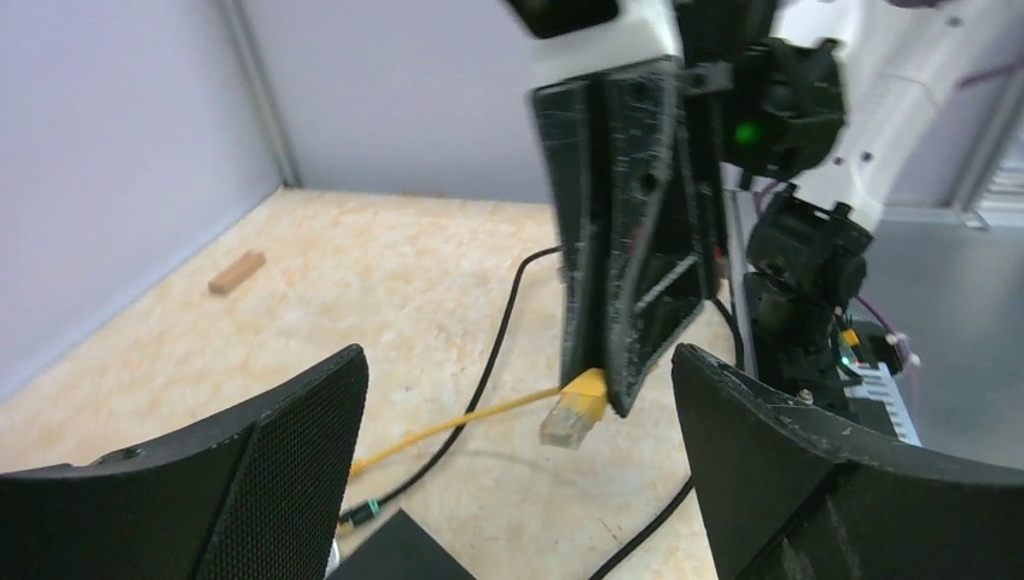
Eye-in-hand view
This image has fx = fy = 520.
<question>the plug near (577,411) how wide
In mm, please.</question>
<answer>About 13 mm.</answer>
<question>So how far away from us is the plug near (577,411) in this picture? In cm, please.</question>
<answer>Its depth is about 15.6 cm.</answer>
